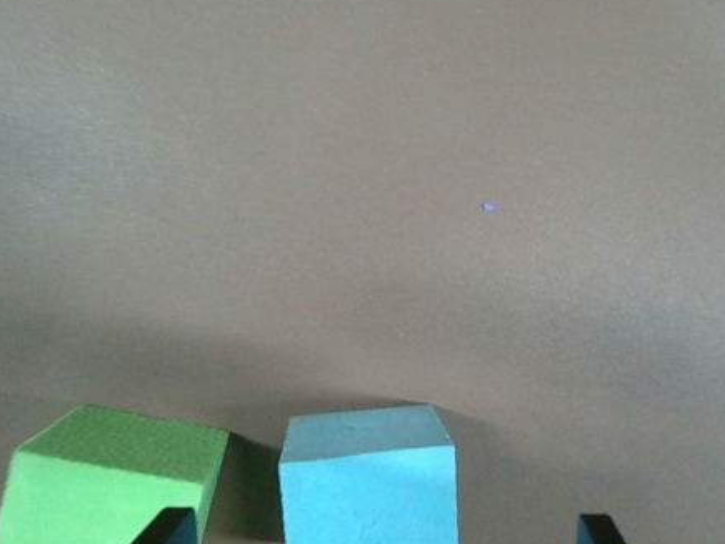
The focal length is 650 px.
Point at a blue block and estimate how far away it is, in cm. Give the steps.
Location: (365, 478)
Endpoints: (284, 518), (456, 504)
Span in pixels = sqrt((456 - 284)^2 + (518 - 504)^2) = 173 px
Real span: about 6.0 cm
Depth = focal length * real span / span in pixels = 650 * 6.0 / 173 = 22.5 cm
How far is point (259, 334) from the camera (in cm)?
27.0
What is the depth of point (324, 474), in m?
0.22
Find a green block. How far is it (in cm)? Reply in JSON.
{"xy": [92, 479], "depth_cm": 20.9}
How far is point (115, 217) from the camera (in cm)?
25.7
